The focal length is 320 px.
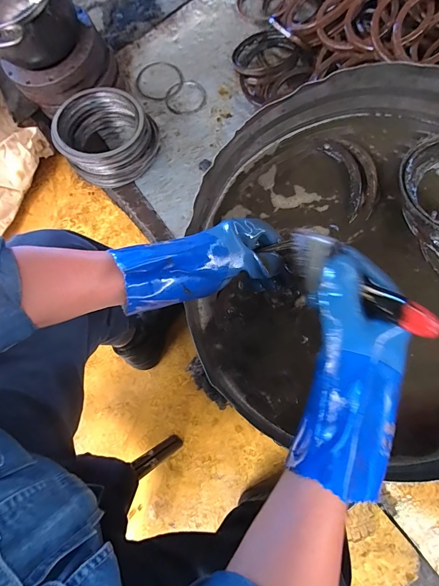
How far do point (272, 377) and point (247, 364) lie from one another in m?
0.042

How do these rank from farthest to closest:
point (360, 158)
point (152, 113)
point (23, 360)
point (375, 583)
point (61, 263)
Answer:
point (152, 113) → point (375, 583) → point (360, 158) → point (23, 360) → point (61, 263)

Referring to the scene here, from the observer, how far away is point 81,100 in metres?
0.864

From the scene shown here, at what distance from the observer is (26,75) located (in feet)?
2.756

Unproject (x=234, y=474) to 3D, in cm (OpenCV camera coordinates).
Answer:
(3.6, 41.3, 70.6)

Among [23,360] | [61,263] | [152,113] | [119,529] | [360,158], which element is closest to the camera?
[61,263]

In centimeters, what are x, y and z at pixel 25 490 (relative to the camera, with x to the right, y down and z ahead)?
(-14.1, 14.6, 24.3)

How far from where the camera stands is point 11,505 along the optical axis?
0.227 metres

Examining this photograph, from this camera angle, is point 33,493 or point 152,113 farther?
point 152,113

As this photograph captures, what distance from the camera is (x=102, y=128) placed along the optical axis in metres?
0.942

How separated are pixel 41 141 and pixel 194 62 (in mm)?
491

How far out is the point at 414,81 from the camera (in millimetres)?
489

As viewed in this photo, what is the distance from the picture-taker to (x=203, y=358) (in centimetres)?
47.7

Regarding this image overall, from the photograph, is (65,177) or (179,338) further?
(65,177)

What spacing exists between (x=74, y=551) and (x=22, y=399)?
0.732 ft

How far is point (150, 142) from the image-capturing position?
85.7 centimetres

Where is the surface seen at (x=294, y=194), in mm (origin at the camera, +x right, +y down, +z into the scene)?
(125, -158, 528)

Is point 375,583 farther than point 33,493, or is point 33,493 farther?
point 375,583

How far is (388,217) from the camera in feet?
1.669

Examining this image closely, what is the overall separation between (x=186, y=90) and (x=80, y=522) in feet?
3.424

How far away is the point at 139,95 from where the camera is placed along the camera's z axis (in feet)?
3.209

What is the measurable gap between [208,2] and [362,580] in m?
1.540

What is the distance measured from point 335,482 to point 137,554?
0.979 ft
